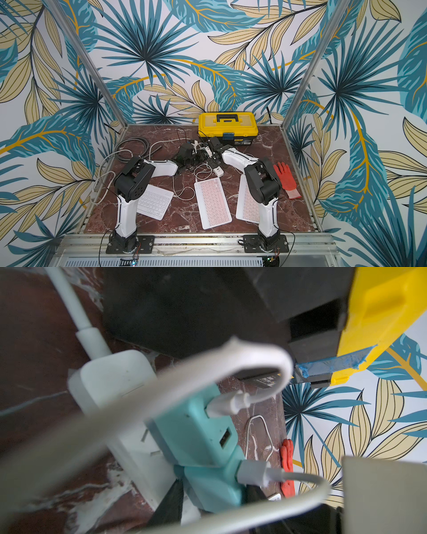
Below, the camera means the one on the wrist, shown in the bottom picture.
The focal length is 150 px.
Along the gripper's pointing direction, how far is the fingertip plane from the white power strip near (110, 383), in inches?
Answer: 0.6 inches
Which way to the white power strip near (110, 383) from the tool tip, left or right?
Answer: Left
